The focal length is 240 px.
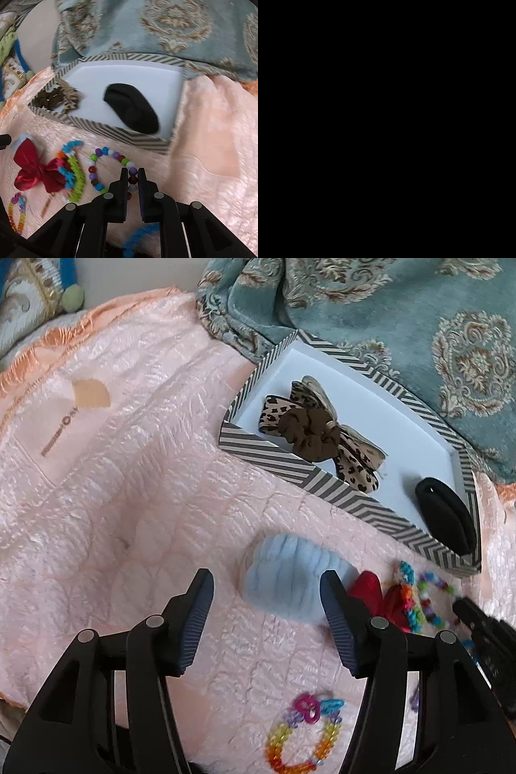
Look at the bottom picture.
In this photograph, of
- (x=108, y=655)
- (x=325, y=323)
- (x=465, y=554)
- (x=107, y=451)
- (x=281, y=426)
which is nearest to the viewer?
(x=108, y=655)

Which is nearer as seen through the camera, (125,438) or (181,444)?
(125,438)

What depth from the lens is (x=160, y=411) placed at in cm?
17.7

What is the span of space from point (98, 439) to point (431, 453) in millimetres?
423

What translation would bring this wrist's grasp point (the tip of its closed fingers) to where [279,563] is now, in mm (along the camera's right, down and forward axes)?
(8, -8, 12)

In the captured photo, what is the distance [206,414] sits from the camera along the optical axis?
8.15 inches

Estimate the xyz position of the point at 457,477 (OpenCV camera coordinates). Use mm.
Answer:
(313, -61, 290)

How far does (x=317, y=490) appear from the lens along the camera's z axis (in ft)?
0.661

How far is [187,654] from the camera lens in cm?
7.1

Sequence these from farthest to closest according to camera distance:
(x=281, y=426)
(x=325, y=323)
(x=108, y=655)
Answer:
(x=325, y=323)
(x=281, y=426)
(x=108, y=655)

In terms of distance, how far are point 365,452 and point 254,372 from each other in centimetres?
12.9

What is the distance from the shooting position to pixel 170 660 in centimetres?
6.2

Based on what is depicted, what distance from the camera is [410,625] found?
0.556 ft

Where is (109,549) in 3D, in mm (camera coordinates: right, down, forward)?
(-95, 21, 135)

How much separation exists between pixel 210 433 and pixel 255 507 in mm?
79

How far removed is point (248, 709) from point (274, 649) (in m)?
0.048

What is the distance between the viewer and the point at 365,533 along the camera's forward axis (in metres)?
0.210

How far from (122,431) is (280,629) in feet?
0.615

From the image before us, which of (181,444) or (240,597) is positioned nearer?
(240,597)

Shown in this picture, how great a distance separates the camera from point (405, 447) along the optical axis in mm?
277

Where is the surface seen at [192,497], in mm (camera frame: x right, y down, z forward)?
(-48, -14, 176)

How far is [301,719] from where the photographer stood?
126mm

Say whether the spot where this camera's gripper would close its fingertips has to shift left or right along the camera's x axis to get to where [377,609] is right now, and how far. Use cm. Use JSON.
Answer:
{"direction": "right", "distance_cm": 7.8}

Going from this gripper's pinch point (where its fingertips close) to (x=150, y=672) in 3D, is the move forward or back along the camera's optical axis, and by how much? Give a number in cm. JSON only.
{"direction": "back", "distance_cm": 7.7}

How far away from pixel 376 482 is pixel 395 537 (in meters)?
0.059

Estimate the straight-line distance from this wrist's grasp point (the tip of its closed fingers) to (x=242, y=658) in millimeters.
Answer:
59
